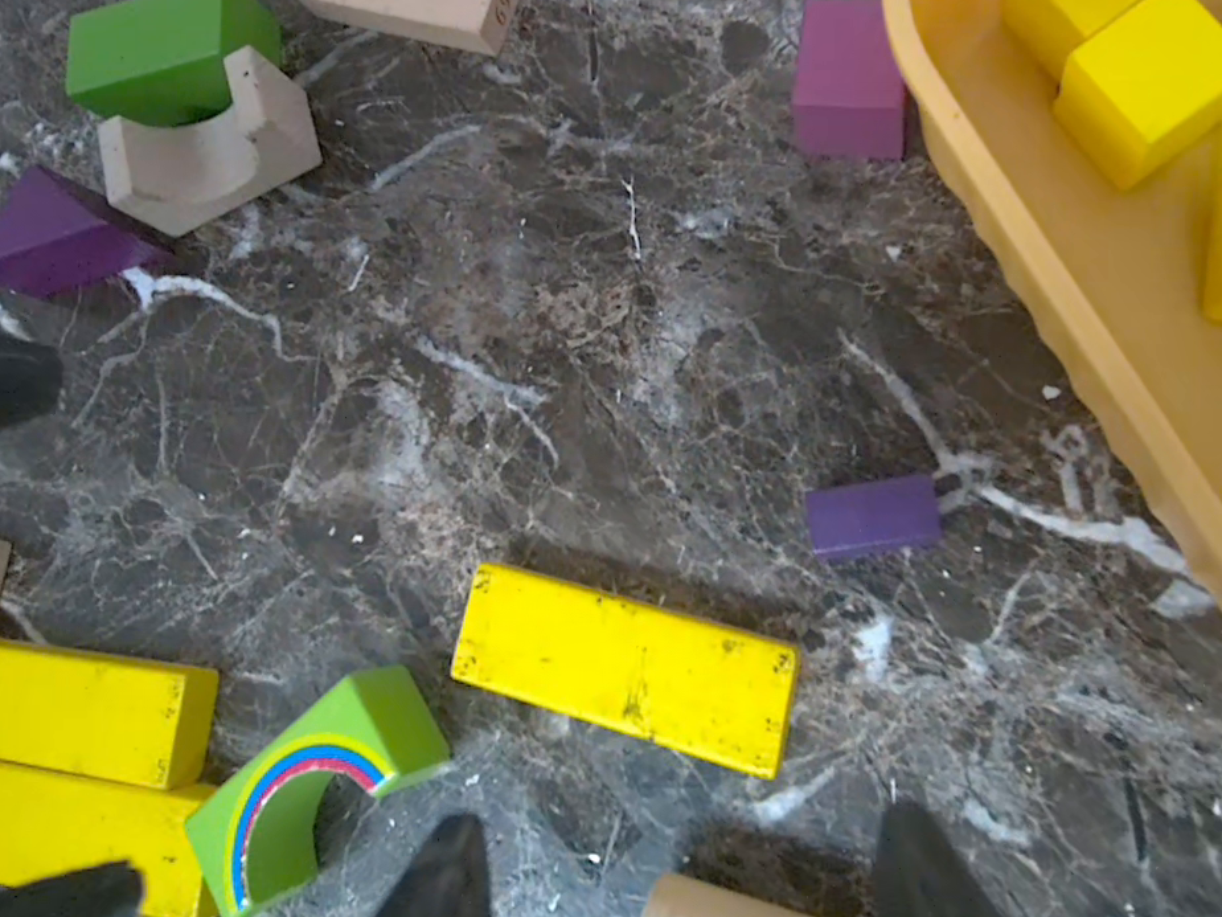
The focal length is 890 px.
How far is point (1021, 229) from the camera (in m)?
0.18
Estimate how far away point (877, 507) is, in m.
0.21
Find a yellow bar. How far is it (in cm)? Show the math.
Pixel: (689, 683)
Edges: (465, 616), (787, 715)
Span in the image = sqrt((787 - 465)**2 + (715 - 616)**2) = 337 px
Real span ~ 8.9 cm
Depth = focal length * real span / span in the image = 890 * 8.9 / 337 = 23.5 cm
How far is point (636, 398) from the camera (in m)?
0.26
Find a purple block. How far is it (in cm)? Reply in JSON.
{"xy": [848, 94], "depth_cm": 23.5}
